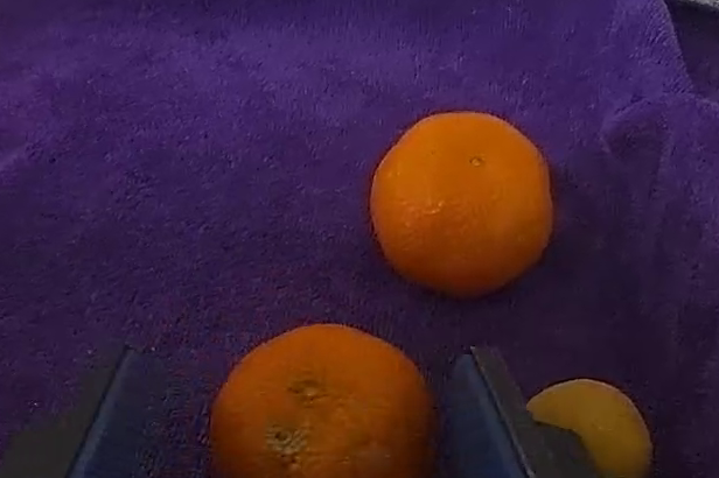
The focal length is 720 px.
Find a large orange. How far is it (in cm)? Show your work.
Pixel: (461, 212)
Endpoints: (461, 112), (461, 297)
Span in the image = 297 - 112 = 185 px
Real span: about 4.1 cm
Depth = focal length * real span / span in the image = 720 * 4.1 / 185 = 16.0 cm
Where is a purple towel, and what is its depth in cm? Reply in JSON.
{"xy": [79, 145], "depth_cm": 21.5}
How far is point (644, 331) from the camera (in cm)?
14.6
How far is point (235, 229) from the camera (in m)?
0.186
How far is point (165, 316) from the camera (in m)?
0.167
